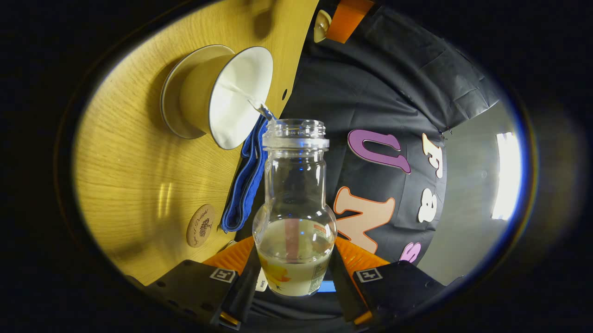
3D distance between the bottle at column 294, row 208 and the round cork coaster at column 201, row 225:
7.9 inches
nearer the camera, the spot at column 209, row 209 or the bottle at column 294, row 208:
the bottle at column 294, row 208
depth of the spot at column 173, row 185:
4.8 inches
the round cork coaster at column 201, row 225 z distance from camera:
7.6 inches
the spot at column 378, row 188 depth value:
23.2 inches
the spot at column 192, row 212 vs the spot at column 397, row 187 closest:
the spot at column 192, row 212
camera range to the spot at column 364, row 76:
23.9 inches
